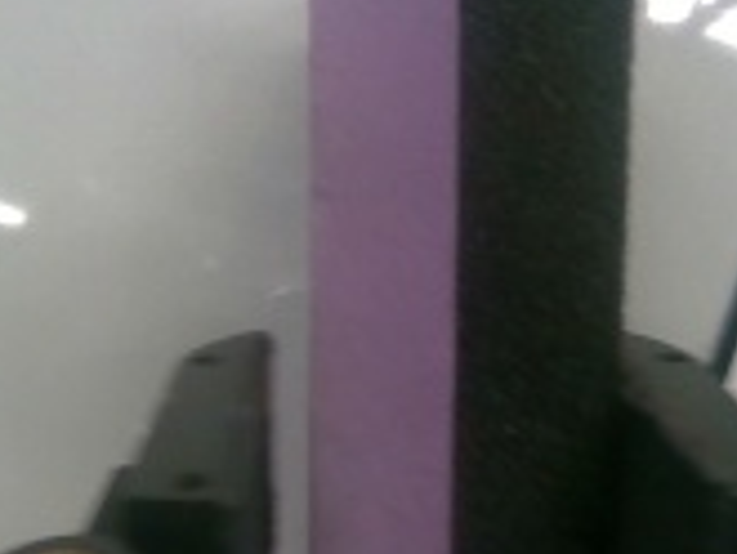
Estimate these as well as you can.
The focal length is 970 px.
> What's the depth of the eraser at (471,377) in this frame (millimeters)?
Around 76 millimeters.
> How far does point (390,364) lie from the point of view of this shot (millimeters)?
About 76 millimeters from the camera.
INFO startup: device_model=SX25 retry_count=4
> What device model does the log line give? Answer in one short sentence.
The device model is SX25.
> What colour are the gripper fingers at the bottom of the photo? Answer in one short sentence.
The gripper fingers are dark grey.
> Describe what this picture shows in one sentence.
A close-up of a flat two-layer block, one layer purple and the other black, standing between two dark gripper fingers in front of a pale, shiny surface.
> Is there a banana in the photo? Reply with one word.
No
